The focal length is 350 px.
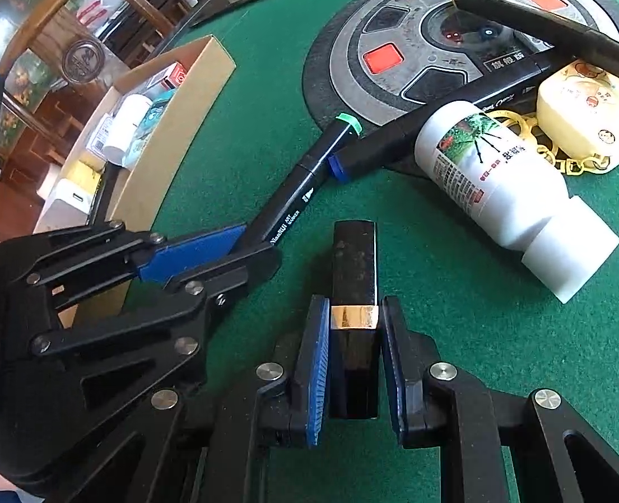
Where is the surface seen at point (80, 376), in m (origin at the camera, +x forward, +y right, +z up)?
(0.077, -0.065, -0.036)

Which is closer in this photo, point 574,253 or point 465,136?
point 574,253

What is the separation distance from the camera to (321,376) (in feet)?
0.285

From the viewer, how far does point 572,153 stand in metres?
0.101

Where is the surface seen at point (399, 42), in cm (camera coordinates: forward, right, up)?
(18.1, 5.3, 12.9)

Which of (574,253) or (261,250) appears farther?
(261,250)

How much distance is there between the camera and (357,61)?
0.628 feet

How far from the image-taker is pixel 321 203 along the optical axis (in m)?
0.164

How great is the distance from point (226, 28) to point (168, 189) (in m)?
0.217

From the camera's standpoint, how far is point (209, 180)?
0.214 metres

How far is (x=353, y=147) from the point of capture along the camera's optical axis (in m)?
0.147

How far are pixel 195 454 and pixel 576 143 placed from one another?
0.158m

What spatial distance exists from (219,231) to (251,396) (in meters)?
0.097

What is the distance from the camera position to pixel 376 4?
0.687ft

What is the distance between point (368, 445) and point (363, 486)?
0.018 metres

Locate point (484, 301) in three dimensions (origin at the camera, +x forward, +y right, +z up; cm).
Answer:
(11.3, 6.2, -1.9)

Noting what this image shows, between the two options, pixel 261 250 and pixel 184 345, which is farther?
pixel 261 250

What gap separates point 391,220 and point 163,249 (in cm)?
9.9

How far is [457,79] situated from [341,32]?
0.350 feet

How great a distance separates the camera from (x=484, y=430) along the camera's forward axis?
0.183 feet

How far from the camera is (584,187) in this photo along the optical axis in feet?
0.342

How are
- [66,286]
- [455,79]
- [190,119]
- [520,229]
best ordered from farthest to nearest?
[190,119] → [455,79] → [66,286] → [520,229]

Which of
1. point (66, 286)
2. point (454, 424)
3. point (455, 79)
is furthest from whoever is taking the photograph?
point (455, 79)
